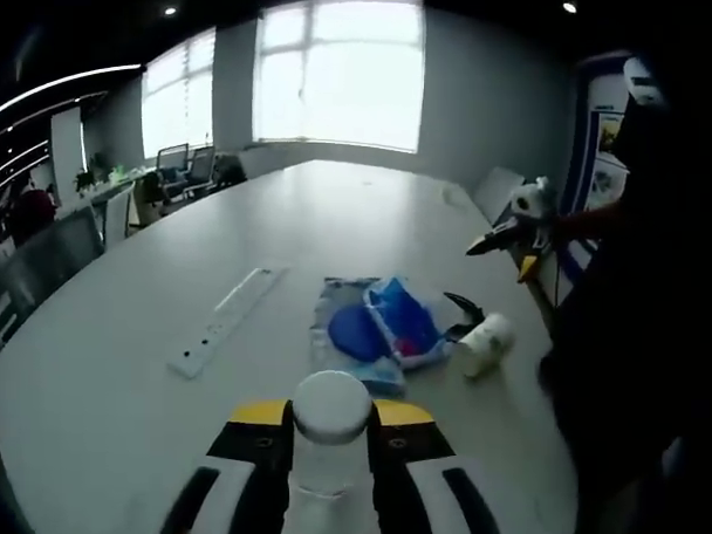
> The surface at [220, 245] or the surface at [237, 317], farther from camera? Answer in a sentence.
In terms of distance to the camera, between the surface at [220, 245] and the surface at [237, 317] the larger belongs to the surface at [220, 245].
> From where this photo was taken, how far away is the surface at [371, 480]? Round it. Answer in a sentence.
From the viewpoint of this photo, the surface at [371, 480] is 7in away.
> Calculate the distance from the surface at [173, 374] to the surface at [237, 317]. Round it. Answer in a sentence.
The 3D distance between the surface at [173, 374] and the surface at [237, 317] comes to 5in.
